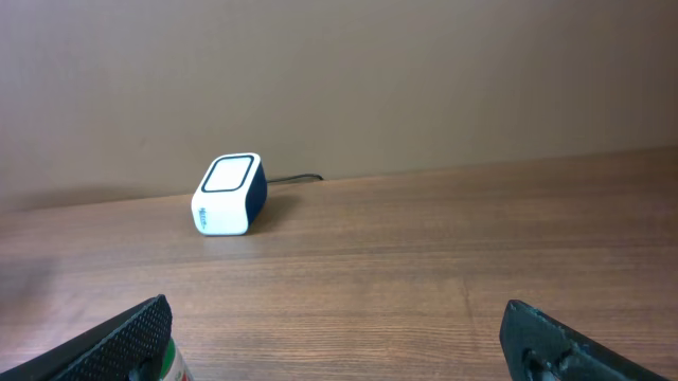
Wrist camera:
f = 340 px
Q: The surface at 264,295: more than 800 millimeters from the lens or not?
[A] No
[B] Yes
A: A
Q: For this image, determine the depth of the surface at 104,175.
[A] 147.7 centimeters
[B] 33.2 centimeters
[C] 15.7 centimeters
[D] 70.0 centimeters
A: D
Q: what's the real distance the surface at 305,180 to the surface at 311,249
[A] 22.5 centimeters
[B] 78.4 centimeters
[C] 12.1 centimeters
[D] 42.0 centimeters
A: A
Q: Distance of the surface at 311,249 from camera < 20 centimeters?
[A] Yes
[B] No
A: B
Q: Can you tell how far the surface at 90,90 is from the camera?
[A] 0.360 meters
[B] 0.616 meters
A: B
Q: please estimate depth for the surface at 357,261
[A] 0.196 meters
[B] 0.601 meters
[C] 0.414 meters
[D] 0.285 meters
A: C
